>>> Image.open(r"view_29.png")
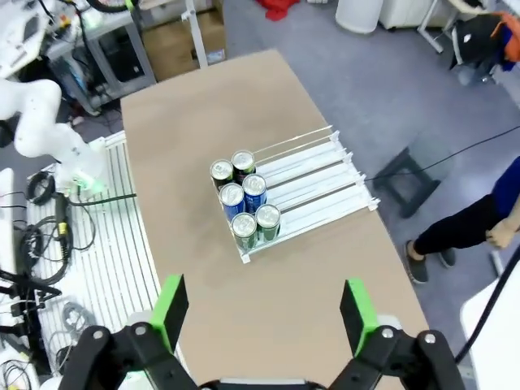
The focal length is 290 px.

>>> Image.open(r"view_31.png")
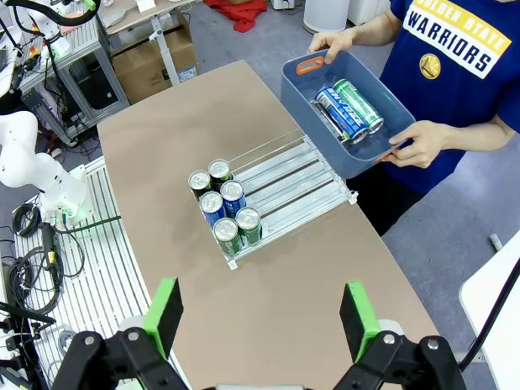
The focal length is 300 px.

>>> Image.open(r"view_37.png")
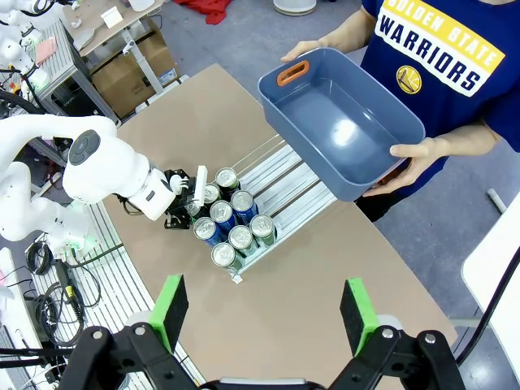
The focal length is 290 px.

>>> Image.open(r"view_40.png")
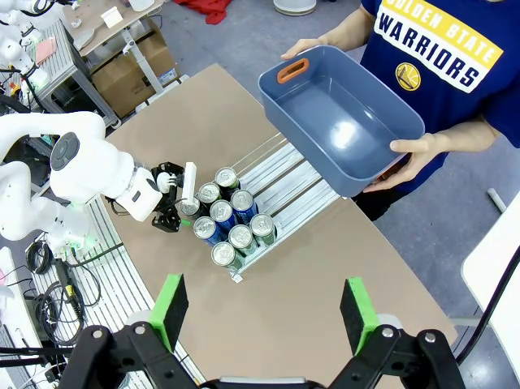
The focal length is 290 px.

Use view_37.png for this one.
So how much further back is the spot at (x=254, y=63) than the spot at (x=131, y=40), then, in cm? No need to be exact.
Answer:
Along the depth axis, the spot at (x=254, y=63) lies beyond the spot at (x=131, y=40) by 56 cm.
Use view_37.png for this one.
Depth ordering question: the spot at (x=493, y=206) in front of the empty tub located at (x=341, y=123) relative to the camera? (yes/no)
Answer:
No
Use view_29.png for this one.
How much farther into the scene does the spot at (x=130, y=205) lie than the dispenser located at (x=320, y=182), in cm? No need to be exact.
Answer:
Depth-wise, the spot at (x=130, y=205) exceeds the dispenser located at (x=320, y=182) by 14 cm.
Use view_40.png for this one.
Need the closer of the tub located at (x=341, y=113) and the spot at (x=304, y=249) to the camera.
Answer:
Between the tub located at (x=341, y=113) and the spot at (x=304, y=249), the lens is nearest to the tub located at (x=341, y=113).
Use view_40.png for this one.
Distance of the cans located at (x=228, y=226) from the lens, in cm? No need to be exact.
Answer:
The depth of the cans located at (x=228, y=226) is 67 cm.
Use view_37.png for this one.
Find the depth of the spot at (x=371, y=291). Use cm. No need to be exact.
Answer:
In camera coordinates, the spot at (x=371, y=291) has a depth of 69 cm.
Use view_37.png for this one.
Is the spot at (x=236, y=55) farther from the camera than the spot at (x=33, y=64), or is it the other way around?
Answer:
Of the spot at (x=236, y=55) and the spot at (x=33, y=64), the camera is farther from the spot at (x=236, y=55).
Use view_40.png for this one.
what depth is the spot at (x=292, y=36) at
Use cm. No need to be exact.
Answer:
The spot at (x=292, y=36) sits 213 cm from the camera.
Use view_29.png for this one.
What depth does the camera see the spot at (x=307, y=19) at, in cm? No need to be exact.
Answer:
The estimated depth of the spot at (x=307, y=19) from the camera is 233 cm.
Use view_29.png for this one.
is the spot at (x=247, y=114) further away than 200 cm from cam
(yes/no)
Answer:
No
